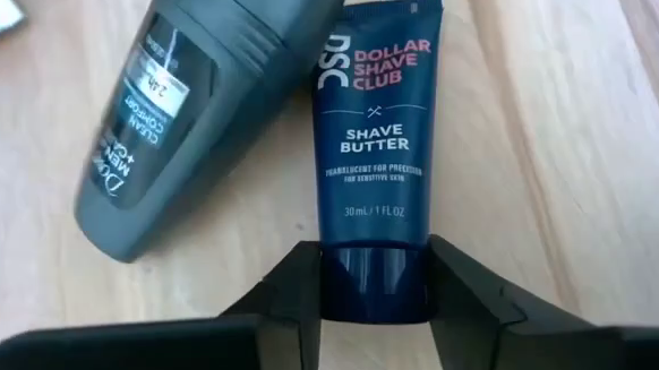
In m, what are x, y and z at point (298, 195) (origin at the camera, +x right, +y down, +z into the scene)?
(-0.010, 0.003, 0.124)

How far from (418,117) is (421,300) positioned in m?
0.050

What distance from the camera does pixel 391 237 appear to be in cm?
9.6

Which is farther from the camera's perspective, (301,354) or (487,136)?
(487,136)

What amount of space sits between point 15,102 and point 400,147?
0.145 meters

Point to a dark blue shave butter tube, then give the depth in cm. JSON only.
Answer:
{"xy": [369, 157], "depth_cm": 10.0}

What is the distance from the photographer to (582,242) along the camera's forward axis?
114 millimetres

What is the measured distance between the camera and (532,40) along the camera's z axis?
0.124 meters

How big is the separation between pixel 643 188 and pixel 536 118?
40 mm

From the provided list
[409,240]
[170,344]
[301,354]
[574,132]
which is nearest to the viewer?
[170,344]

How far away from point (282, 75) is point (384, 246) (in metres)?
0.053

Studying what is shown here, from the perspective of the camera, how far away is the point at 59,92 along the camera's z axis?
139 mm

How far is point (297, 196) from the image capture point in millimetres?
124

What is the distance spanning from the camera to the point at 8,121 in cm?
13.9

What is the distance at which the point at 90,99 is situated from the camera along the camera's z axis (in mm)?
137

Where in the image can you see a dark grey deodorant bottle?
(195, 102)

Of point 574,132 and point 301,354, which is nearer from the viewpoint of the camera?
point 301,354

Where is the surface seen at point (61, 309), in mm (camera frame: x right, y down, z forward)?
(-92, 43, 128)

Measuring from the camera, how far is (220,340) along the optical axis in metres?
0.036
